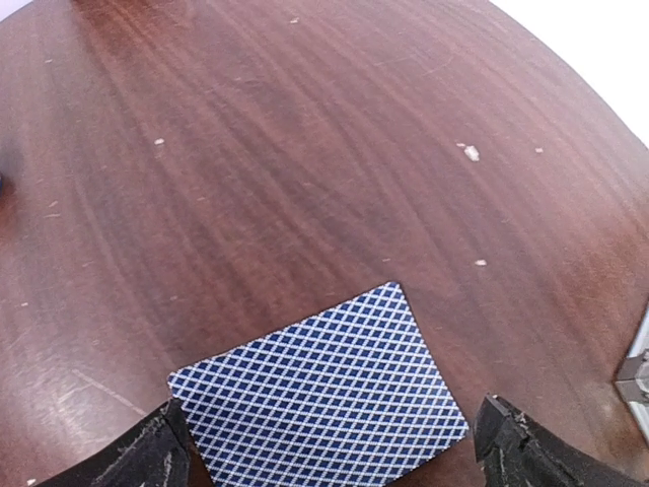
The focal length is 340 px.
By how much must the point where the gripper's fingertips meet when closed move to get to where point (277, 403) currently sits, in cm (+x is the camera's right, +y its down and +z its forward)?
(-1.8, -0.3, 0.8)

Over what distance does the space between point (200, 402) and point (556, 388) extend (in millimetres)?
136

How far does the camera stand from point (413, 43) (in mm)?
180

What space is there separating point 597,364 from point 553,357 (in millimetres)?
31

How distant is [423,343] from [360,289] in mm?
30

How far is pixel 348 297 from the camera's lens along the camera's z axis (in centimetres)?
11.8

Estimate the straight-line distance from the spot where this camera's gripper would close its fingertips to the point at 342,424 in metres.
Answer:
0.009

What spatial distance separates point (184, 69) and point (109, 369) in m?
0.144

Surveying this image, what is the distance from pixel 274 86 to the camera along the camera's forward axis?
15.1 cm

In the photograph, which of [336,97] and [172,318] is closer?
[172,318]

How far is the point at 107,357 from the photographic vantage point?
99mm

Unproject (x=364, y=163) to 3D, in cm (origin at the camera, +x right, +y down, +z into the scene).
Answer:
(1.4, -3.2, 14.0)

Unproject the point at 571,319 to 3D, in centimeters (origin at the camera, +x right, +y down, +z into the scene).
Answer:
(10.7, 3.5, 12.4)

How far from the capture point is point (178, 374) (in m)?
0.100

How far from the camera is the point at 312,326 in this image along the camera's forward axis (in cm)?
11.2

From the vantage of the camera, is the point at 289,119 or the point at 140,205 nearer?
the point at 140,205

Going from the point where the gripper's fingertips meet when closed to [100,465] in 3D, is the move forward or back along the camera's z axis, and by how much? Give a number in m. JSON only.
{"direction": "back", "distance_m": 0.039}

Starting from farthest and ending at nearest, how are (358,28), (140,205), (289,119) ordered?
(358,28)
(289,119)
(140,205)

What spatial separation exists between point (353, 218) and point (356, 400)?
65 millimetres

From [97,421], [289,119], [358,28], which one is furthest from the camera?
[358,28]

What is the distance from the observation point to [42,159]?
0.123m

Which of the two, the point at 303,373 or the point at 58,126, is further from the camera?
the point at 58,126

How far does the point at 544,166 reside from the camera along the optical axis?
155 mm

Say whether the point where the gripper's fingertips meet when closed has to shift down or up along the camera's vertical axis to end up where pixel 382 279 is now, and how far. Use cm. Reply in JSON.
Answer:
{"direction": "up", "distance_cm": 4.1}

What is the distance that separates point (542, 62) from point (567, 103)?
0.043 metres

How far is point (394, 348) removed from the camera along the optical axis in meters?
0.112

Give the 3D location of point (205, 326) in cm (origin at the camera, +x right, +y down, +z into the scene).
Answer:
(-4.2, 2.9, 10.8)
